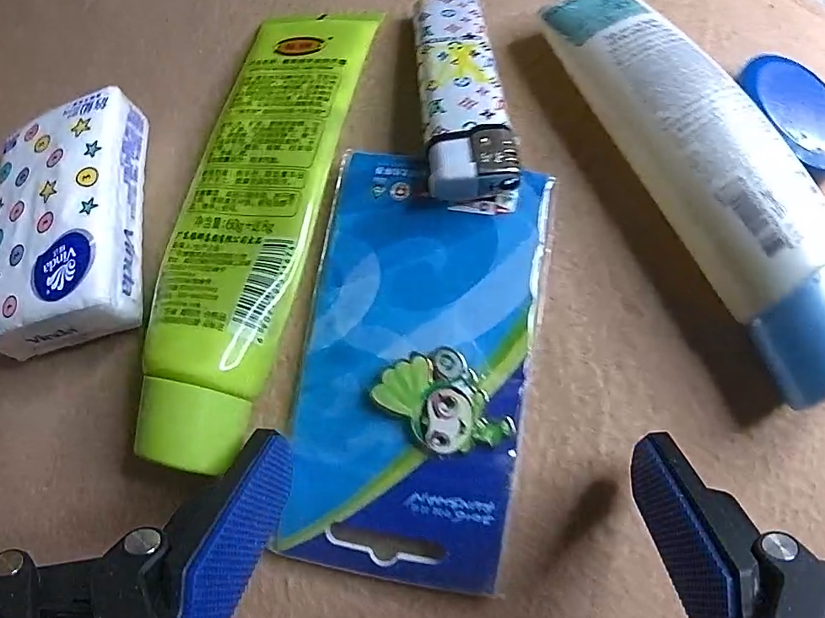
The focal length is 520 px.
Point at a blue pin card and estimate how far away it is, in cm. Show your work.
Location: (407, 419)
Edge pixels: (306, 349), (525, 387)
Size in pixels = sqrt((525 - 306)**2 + (387 - 349)**2) = 222 px
Real size ~ 5.4 cm
Distance from the camera = focal length * real size / size in pixels = 520 * 5.4 / 222 = 12.6 cm
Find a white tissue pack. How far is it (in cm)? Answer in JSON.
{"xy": [65, 233], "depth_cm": 11.0}
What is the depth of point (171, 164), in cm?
14.7
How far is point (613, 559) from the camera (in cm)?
11.6
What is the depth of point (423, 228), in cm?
13.5
